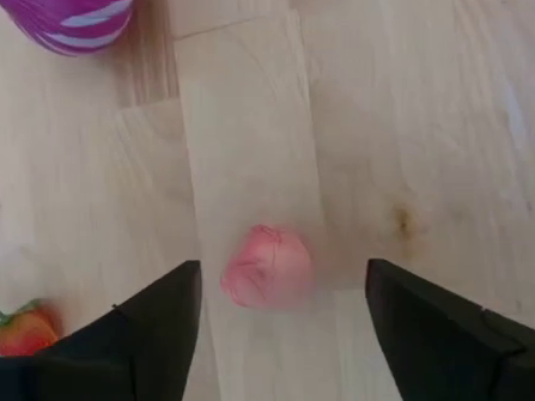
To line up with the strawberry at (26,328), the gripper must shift left.
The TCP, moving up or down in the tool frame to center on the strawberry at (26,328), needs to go 4.5 cm down.
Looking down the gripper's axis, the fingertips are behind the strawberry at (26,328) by 3.3 cm.
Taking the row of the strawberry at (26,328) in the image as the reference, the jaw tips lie above it.
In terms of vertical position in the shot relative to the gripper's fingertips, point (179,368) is further down.
